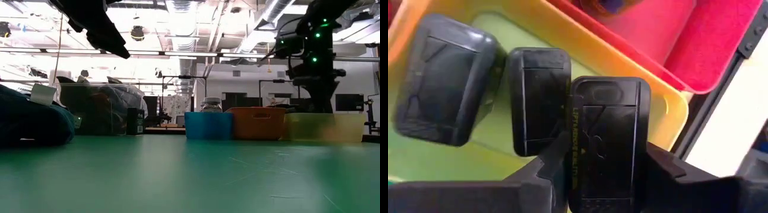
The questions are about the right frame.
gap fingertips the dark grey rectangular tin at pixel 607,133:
3 cm
